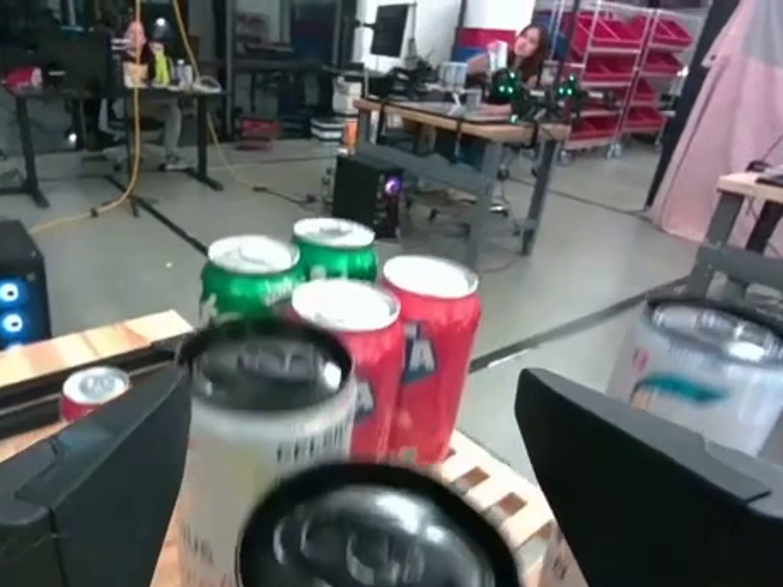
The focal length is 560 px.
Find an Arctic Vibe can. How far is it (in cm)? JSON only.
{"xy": [712, 359], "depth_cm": 19.2}
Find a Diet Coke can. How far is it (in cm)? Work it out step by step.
Pixel: (98, 384)
Opposite edges: (61, 404), (120, 371)
Apparent size = √((120 − 61)² + (404 − 371)²) = 68 px
True size ≈ 5.8 cm
Distance = focal length × true size / apparent size = 560 × 5.8 / 68 = 47.8 cm
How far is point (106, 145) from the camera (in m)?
4.845
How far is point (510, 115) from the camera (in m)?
3.194
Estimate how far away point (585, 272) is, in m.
3.475
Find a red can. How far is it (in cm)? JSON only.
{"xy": [434, 284], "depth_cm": 31.2}
